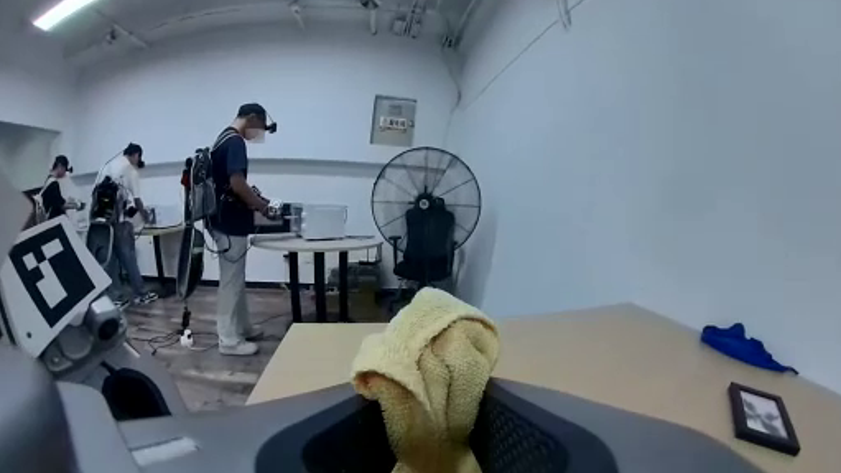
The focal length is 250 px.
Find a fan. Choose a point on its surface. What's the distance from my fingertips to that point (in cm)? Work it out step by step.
Where the fingertips would meet: pixel (428, 372), depth ≈ 10.7 cm
Fan: pixel (425, 178), depth ≈ 187.1 cm
Forward = object depth - fingertip depth = 187.1 - 10.7 = 176.4 cm
Right of the fingertips ≈ -13.2 cm
Down from the fingertips ≈ -65.2 cm
Distance = √(forward² + right² + down²) = √(176.4² + (-13.2)² + (-65.2)²) = 188.5 cm
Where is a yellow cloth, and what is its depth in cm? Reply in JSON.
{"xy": [428, 366], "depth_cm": 7.6}
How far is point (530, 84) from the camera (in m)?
1.283
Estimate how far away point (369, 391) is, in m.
0.072
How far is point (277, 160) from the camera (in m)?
2.244
